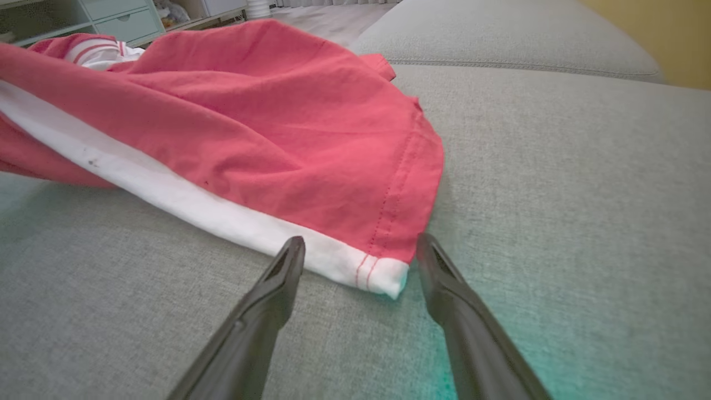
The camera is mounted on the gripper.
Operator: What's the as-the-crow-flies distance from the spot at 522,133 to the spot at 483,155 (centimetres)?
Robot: 3.9cm
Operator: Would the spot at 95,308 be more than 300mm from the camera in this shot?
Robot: No
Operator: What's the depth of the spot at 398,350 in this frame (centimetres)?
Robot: I'd say 9.9cm.
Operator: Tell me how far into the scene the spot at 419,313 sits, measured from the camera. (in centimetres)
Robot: Roughly 10.5cm.
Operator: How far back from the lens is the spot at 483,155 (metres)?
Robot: The camera is 0.160m from the spot at 483,155.
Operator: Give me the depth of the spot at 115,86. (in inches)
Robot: Estimated at 5.8in.
